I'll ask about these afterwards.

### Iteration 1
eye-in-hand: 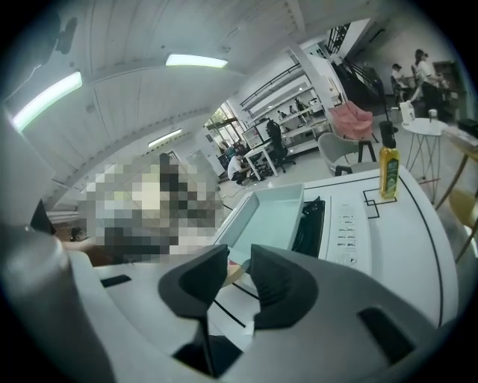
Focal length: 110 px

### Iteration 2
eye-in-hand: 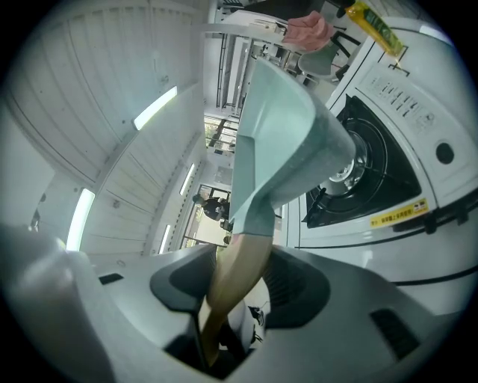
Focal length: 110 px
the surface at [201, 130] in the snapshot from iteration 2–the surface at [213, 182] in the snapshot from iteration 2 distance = 2.24 m
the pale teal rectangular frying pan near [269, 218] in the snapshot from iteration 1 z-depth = 0.28 m
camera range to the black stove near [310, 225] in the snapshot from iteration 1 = 0.22 m
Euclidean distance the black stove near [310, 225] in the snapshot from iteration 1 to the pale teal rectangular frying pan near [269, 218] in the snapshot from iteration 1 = 0.10 m
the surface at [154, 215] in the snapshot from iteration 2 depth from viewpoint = 2.55 m
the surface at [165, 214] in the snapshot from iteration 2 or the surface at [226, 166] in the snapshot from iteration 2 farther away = The surface at [226, 166] in the snapshot from iteration 2
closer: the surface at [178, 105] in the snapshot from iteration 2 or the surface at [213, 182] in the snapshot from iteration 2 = The surface at [178, 105] in the snapshot from iteration 2
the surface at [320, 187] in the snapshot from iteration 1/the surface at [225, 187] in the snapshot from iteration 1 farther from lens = The surface at [225, 187] in the snapshot from iteration 1
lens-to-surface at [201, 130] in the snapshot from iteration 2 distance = 3.97 m
